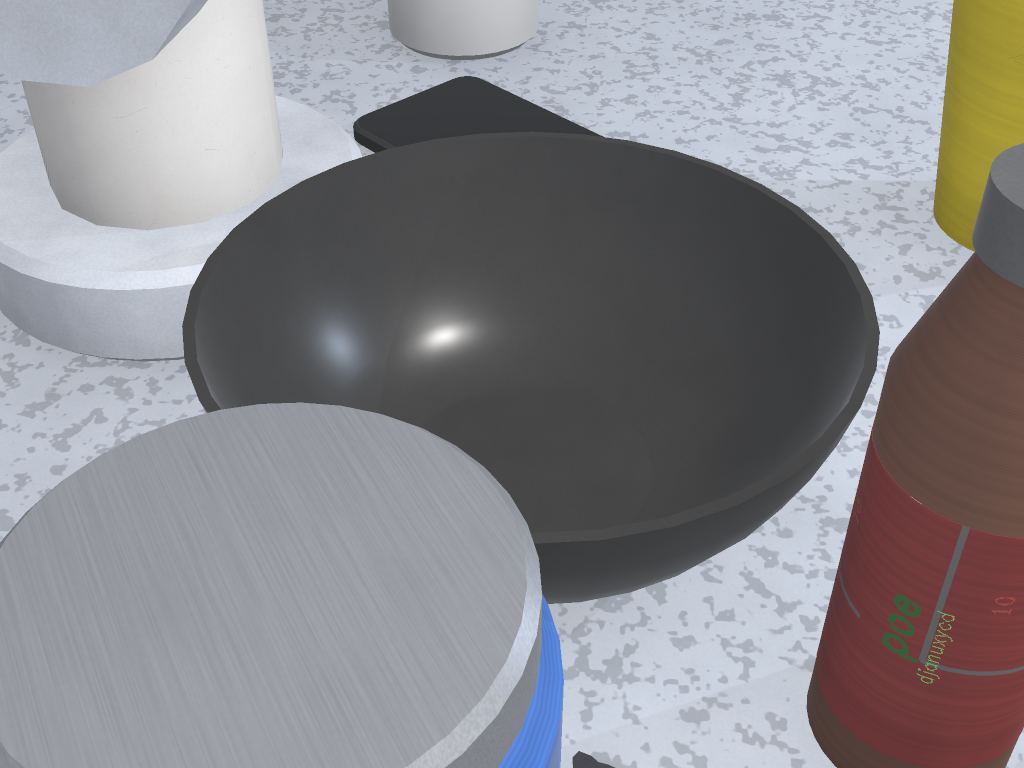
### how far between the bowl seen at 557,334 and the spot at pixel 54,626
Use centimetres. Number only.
25

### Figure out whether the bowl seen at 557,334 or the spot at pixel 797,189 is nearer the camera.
bowl seen at 557,334

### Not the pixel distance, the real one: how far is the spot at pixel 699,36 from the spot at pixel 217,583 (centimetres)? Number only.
49

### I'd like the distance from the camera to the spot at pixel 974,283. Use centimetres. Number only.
21

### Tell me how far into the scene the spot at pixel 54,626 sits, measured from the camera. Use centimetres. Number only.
16

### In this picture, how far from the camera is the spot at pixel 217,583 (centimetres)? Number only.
16

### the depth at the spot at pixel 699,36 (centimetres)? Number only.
59

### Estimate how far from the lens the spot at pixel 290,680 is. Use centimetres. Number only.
15

